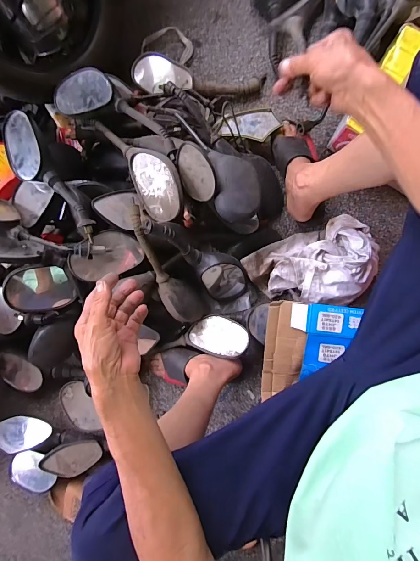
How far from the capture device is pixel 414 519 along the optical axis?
0.224 m

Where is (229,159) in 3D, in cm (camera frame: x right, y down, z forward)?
(3.7, -22.9, 58.7)

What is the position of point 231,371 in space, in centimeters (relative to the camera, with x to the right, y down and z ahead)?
(4.4, 18.9, 64.6)

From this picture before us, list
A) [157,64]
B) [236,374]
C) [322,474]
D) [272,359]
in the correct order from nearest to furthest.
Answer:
[322,474] → [272,359] → [236,374] → [157,64]

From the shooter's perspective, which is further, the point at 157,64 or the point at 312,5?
the point at 157,64

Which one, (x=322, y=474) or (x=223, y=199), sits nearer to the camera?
(x=322, y=474)

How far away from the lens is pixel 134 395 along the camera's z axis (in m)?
0.341

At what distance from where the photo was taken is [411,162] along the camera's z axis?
12.30 inches

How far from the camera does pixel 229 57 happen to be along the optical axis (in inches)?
27.96

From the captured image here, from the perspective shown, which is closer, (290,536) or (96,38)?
(290,536)

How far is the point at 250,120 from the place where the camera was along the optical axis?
2.180ft

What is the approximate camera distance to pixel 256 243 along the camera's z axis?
69.2cm

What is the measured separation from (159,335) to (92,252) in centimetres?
23.4

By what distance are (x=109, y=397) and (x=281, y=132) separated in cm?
61.4

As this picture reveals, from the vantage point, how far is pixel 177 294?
0.620 meters

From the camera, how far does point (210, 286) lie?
0.727 metres

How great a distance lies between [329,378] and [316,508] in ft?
0.540

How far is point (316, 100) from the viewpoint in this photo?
1.274 ft

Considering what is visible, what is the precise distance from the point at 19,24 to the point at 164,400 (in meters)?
0.934

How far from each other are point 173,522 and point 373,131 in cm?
45.5

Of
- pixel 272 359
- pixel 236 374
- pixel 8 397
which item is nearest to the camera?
pixel 272 359

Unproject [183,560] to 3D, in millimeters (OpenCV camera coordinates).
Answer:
(-26, 272, 302)

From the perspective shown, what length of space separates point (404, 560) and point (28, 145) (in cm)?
74.6
